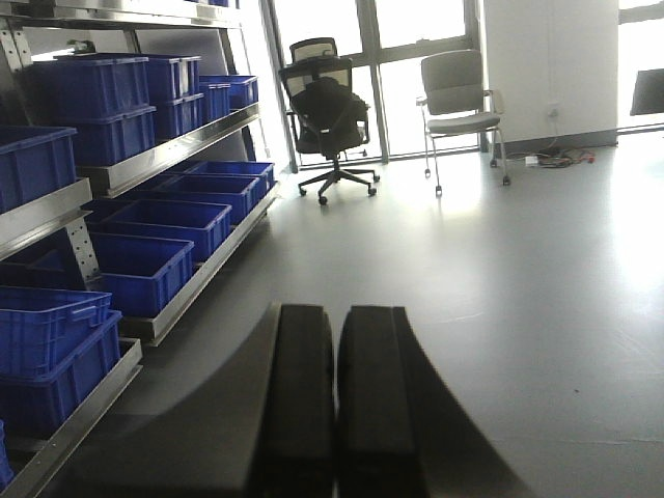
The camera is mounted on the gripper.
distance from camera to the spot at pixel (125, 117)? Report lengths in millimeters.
1650
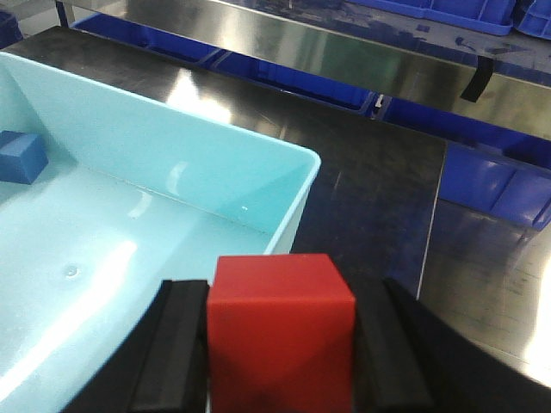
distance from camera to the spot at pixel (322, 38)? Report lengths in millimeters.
509
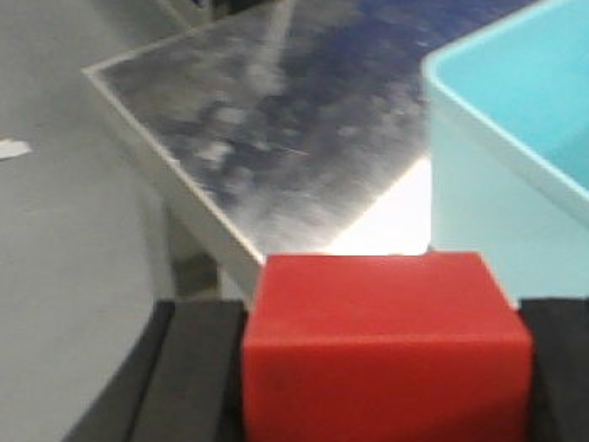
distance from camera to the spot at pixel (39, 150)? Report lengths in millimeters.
1545
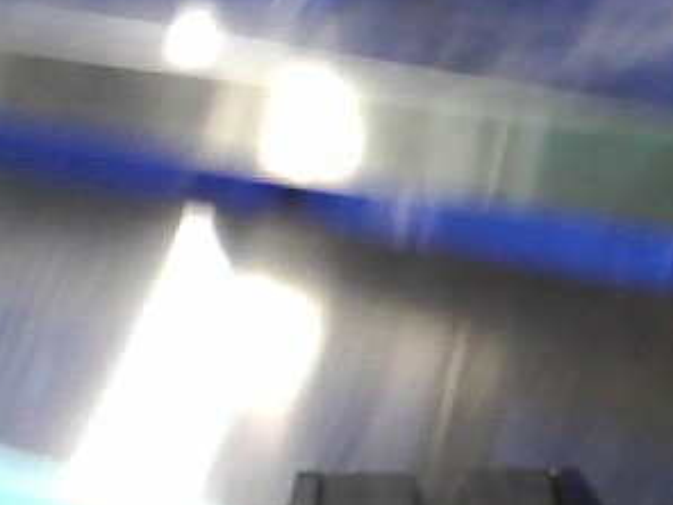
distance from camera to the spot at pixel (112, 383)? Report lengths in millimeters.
530
